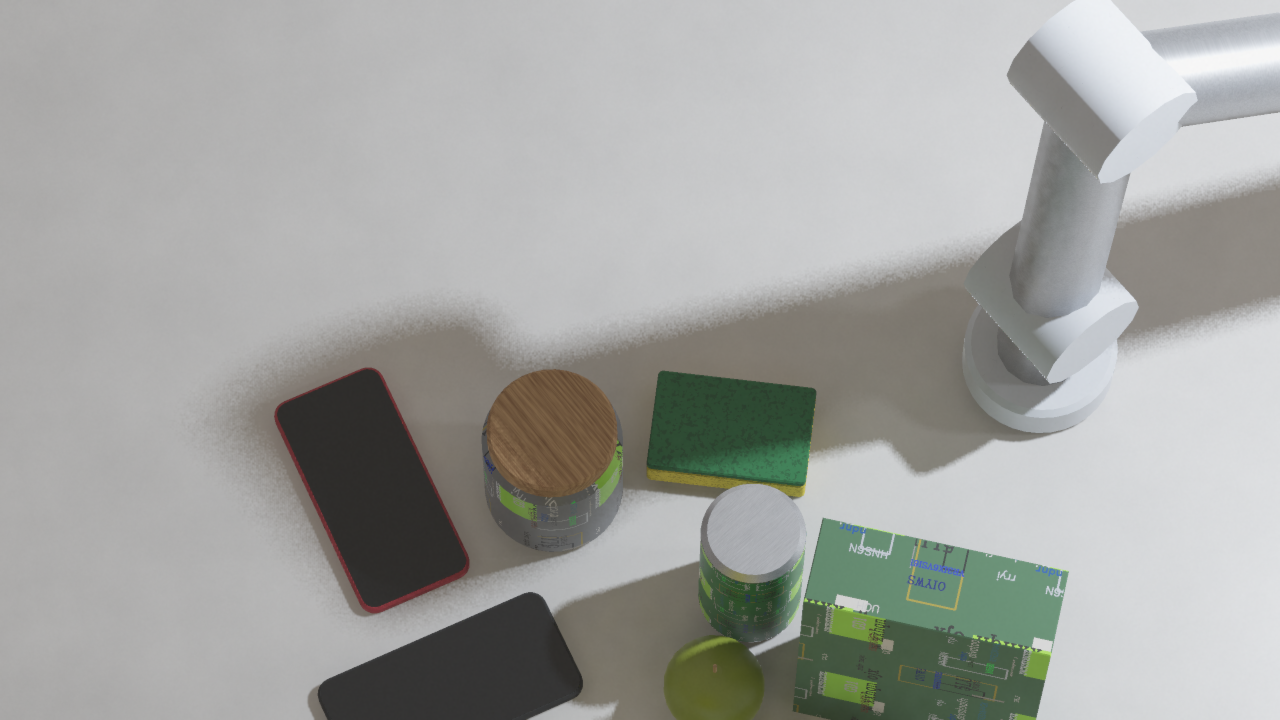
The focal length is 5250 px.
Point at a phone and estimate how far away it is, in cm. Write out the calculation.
Position in the image: (371, 490)
Opposite edges: (323, 385), (421, 594)
Size in the image = √((421 − 323)² + (594 − 385)²) = 231 px
True size ≈ 15.8 cm
Depth = focal length × true size / size in the image = 5250 × 15.8 / 231 = 359.1 cm
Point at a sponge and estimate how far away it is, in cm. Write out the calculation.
Position in the image: (730, 432)
Opposite edges: (651, 424), (810, 442)
Size in the image = √((810 − 651)² + (442 − 424)²) = 160 px
True size ≈ 10.4 cm
Depth = focal length × true size / size in the image = 5250 × 10.4 / 160 = 341.2 cm
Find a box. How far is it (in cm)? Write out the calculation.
Position in the image: (922, 630)
Opposite edges: (802, 613), (1048, 666)
Size in the image = √((1048 − 802)² + (666 − 613)²) = 252 px
True size ≈ 15.1 cm
Depth = focal length × true size / size in the image = 5250 × 15.1 / 252 = 314.6 cm
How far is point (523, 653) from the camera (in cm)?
336.1
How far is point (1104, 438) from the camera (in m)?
3.425
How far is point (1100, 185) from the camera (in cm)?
311.5
